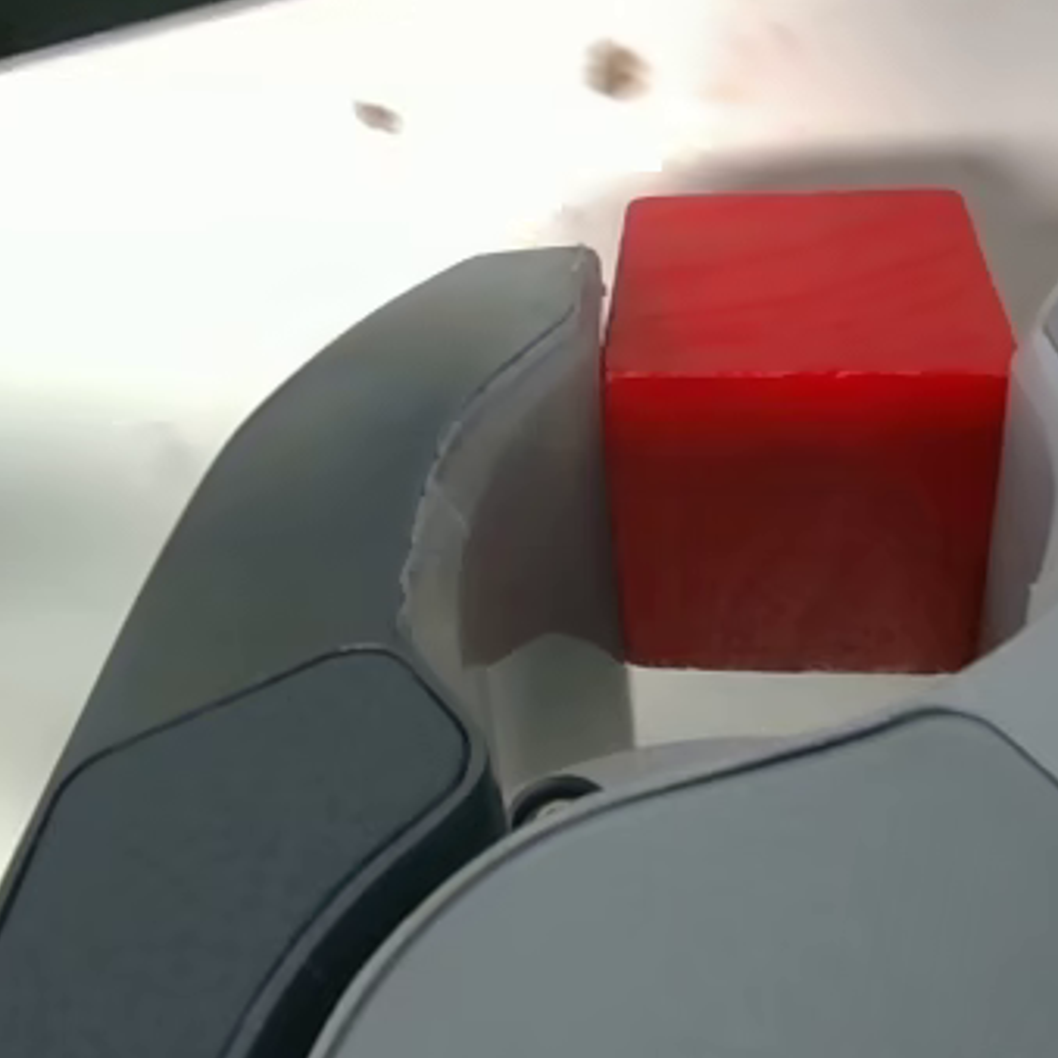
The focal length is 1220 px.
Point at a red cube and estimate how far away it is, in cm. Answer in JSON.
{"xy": [753, 494], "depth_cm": 12.1}
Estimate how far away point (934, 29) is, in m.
0.174
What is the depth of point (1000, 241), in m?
0.189
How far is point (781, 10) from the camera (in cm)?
17.5
